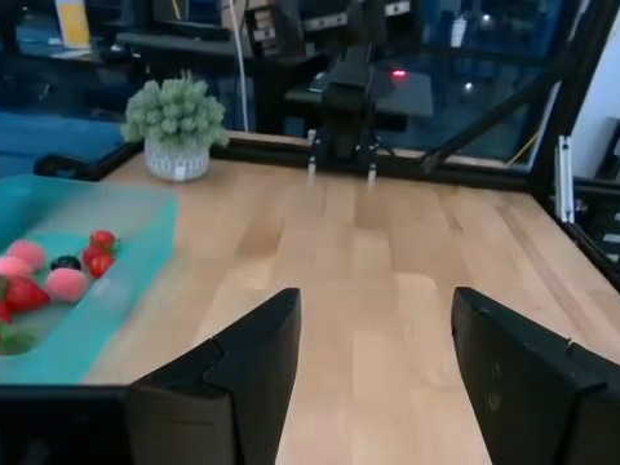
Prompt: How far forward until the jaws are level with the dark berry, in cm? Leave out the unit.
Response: 27.4

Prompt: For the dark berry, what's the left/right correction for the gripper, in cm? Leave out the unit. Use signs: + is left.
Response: +27.9

